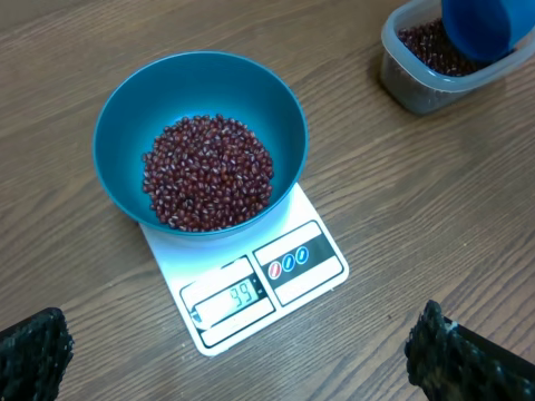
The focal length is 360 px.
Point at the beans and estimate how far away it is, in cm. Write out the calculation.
Position in the image: (208, 173)
Opposite edges: (144, 173), (272, 173)
Span in the image = 272 - 144 = 128 px
Physical span ~ 11.8 cm
Depth = focal length * physical span / span in the image = 360 * 11.8 / 128 = 33.2 cm
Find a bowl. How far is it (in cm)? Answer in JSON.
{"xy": [116, 123], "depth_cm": 30.7}
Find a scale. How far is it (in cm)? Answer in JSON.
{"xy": [272, 273], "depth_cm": 32.8}
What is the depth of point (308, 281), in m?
0.328
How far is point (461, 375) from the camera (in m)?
0.078
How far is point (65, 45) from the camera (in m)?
0.460
